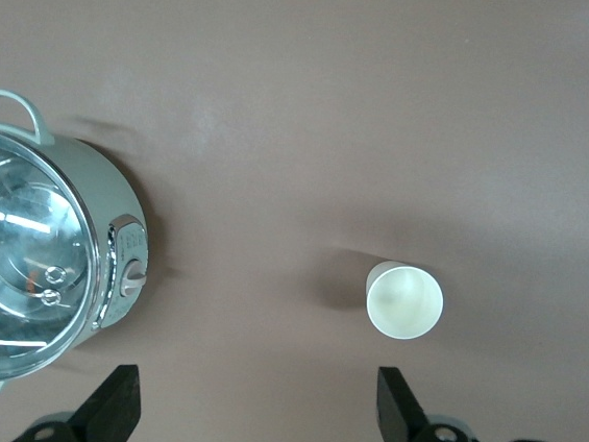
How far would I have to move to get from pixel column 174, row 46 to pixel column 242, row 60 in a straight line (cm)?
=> 8.0
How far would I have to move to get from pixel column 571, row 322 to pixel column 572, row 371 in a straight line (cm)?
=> 6.4
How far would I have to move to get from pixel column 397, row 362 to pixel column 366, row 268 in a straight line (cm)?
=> 12.8
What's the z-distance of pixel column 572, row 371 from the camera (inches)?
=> 19.7
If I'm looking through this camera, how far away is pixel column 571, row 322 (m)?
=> 0.494
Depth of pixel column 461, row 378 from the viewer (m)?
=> 0.504
